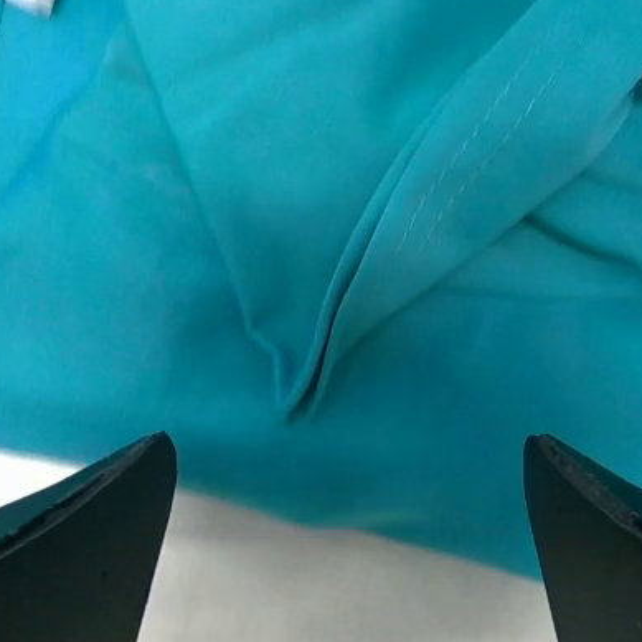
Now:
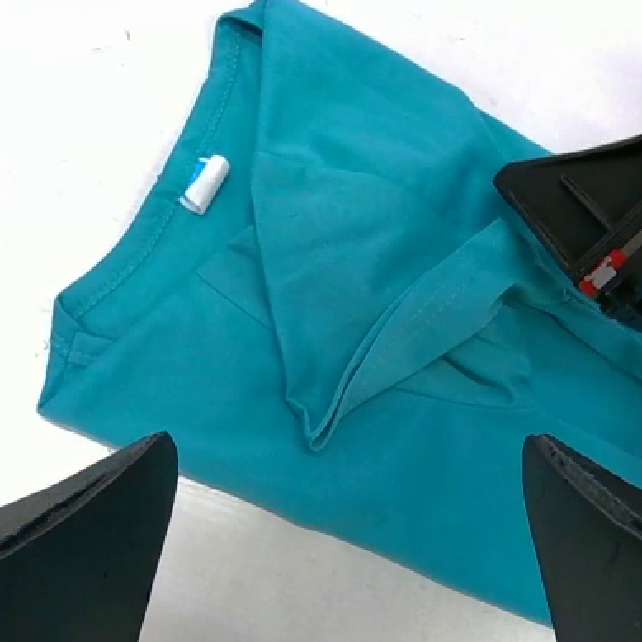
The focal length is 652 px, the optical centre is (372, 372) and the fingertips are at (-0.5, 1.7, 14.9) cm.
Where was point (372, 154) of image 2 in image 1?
out of view
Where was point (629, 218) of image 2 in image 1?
out of view
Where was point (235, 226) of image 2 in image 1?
[109, 26]
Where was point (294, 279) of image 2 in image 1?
[221, 119]
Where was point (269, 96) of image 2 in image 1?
out of view
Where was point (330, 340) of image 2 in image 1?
[307, 223]
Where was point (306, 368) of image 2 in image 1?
[271, 279]
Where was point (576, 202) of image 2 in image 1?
out of view
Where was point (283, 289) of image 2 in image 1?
[203, 141]
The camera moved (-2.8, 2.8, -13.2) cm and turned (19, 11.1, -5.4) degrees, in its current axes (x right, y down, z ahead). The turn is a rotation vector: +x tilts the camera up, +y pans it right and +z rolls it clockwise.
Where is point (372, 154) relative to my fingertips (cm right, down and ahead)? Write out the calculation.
In image 1: out of view, so can't triangulate
Depth ≈ 30.6 cm
Right of the camera = (x − centre x) × depth ÷ focal length = (372 − 372) × 30.6 ÷ 652 = 0.0 cm
Down from the camera = (y − centre y) × depth ÷ focal length = (154 − 372) × 30.6 ÷ 652 = -10.2 cm
Offset = (right, down, depth) − fingertips = (0.0, -10.2, 30.6) − (-0.5, 1.7, 14.9) = (0.5, -11.9, 15.7) cm
Between the fingers? no
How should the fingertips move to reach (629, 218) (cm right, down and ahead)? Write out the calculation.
In image 1: out of view, so can't triangulate
Depth ≈ 23.4 cm
Right of the camera = (x − centre x) × depth ÷ focal length = (629 − 372) × 23.4 ÷ 652 = 9.2 cm
Down from the camera = (y − centre y) × depth ÷ focal length = (218 − 372) × 23.4 ÷ 652 = -5.5 cm
Offset = (right, down, depth) − fingertips = (9.2, -5.5, 23.4) − (-0.5, 1.7, 14.9) = (9.7, -7.2, 8.5) cm
Between the fingers? no
